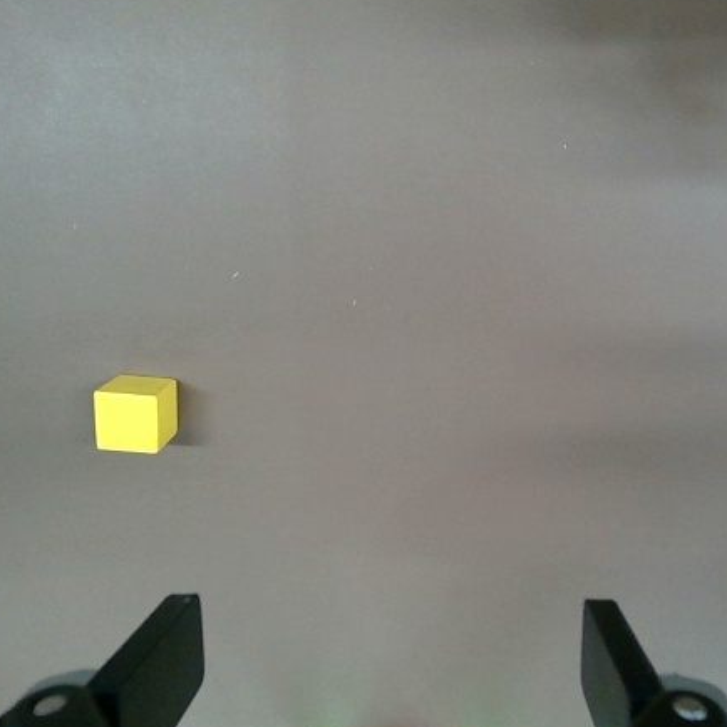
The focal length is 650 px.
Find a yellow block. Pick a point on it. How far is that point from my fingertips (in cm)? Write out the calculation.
Where the fingertips would meet: at (398, 615), depth ≈ 16.4 cm
Yellow block: at (133, 406), depth ≈ 50.7 cm
Forward = object depth - fingertip depth = 50.7 - 16.4 = 34.3 cm
Right of the fingertips ≈ -23.1 cm
Down from the fingertips ≈ -3.9 cm
Distance = sqrt(forward^2 + right^2 + down^2) = sqrt(34.3^2 + (-23.1)^2 + (-3.9)^2) = 41.5 cm
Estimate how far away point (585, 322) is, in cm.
55.0
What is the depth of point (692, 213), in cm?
52.7
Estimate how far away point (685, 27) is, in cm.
48.6
